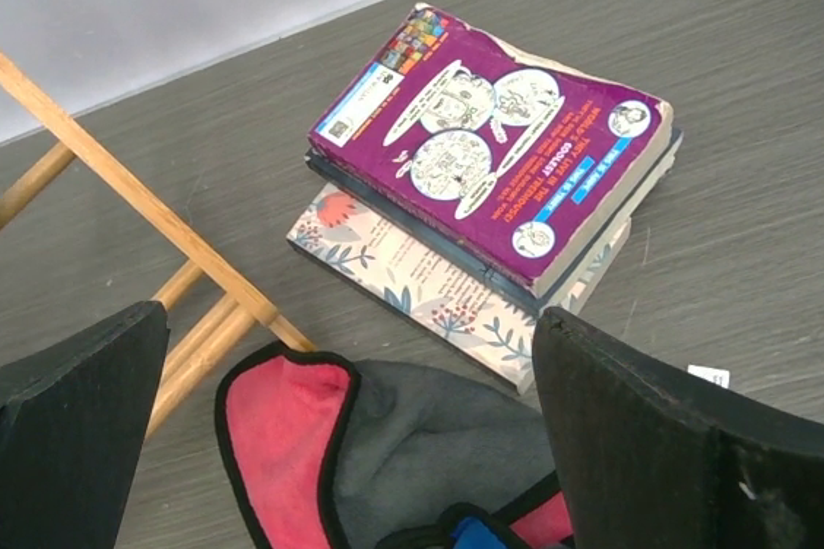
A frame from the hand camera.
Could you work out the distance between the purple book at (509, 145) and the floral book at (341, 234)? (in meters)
My estimate is 0.13 meters.
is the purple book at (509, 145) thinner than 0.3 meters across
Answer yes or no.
yes
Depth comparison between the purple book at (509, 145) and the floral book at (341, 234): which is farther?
The floral book, by depth.
